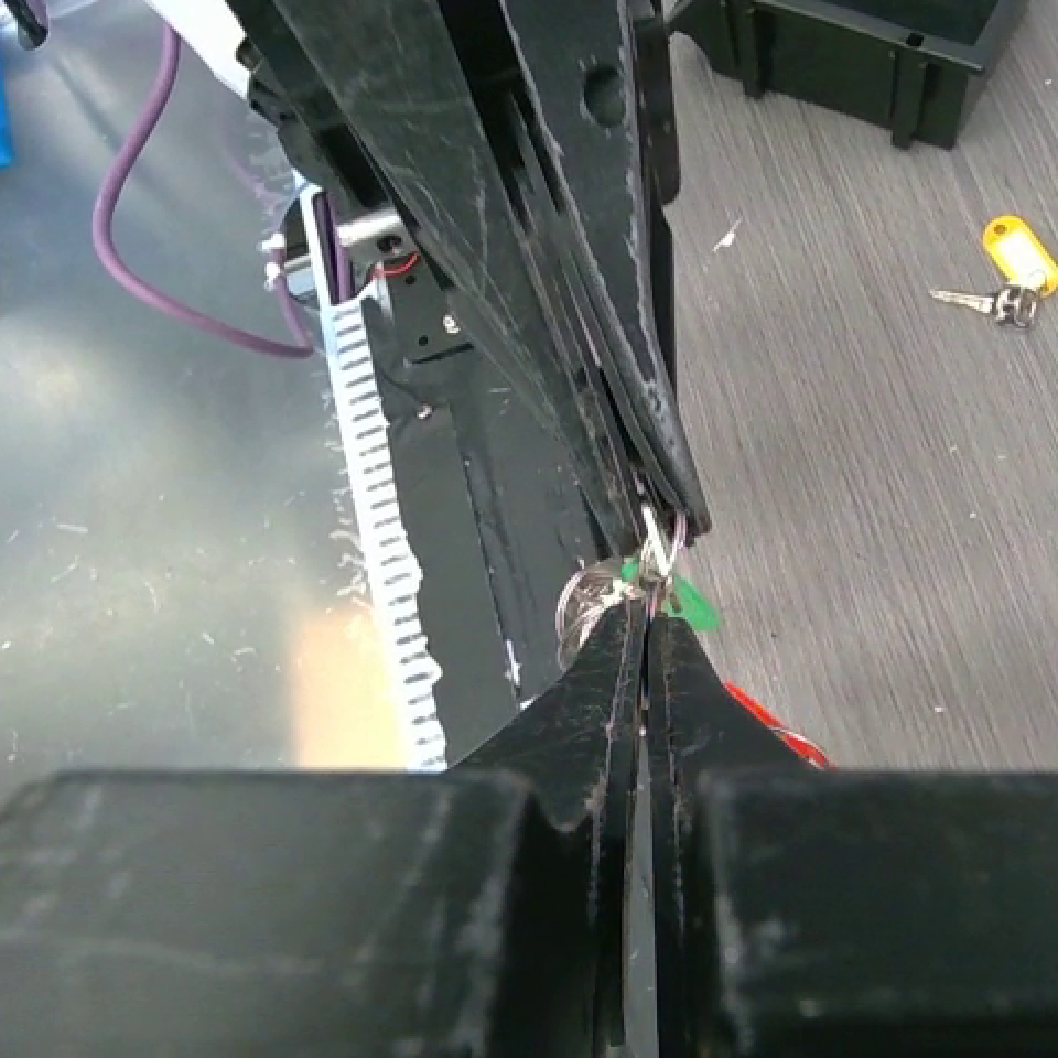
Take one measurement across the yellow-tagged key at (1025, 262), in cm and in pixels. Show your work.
Physical size: about 4.7 cm
Opposite edges: (995, 221), (1048, 294)
Apparent size = sqrt((1048 - 995)^2 + (294 - 221)^2) = 90 px
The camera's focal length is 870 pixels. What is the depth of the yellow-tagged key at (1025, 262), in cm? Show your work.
Depth = focal length * physical size / apparent size = 870 * 4.7 / 90 = 45.4 cm
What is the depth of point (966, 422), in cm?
42.8
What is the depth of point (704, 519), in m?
0.17
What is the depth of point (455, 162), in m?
0.14
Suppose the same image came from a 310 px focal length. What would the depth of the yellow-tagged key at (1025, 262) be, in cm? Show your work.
Depth = focal length * physical size / apparent size = 310 * 4.7 / 90 = 16.2 cm
